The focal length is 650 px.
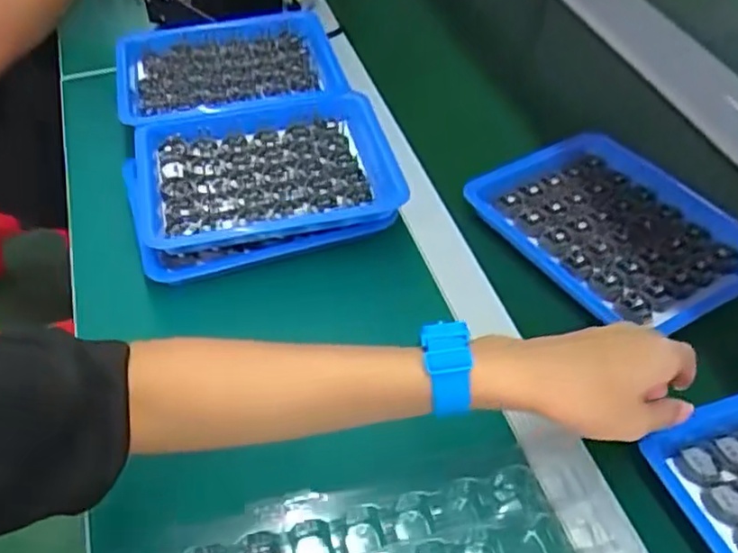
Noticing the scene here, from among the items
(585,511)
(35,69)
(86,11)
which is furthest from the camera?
(86,11)

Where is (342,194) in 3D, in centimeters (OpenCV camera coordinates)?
(-2.4, -6.6, 55.9)

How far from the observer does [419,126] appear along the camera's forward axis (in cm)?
152.3

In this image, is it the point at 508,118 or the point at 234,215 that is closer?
the point at 234,215

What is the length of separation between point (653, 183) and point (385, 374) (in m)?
0.39

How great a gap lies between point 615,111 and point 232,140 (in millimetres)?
1362

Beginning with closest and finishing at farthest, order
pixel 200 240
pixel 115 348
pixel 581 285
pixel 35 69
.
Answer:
pixel 115 348 → pixel 200 240 → pixel 581 285 → pixel 35 69

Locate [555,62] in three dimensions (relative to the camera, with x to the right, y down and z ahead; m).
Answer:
(0.416, -0.477, 1.624)

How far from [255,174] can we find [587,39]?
1.25m

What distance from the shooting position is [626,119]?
5.700 ft

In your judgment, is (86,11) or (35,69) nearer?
(35,69)

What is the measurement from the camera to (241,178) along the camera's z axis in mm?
568

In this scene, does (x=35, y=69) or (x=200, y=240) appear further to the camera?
(x=35, y=69)

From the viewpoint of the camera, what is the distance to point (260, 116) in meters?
0.62

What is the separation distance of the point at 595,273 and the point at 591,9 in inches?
44.08

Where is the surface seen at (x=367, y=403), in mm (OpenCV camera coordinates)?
(-2, 72, 360)

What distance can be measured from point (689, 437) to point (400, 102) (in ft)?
3.52

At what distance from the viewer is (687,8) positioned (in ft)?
4.55

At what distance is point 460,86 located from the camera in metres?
1.45

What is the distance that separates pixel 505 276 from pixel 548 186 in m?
0.11

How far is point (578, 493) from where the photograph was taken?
416mm

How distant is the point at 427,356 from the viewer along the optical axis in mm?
350

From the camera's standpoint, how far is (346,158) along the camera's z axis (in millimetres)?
584
